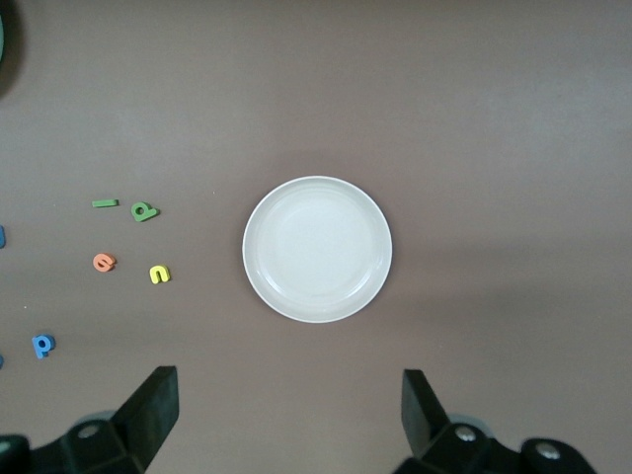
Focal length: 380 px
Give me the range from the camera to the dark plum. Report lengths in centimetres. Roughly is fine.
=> no dark plum in this image
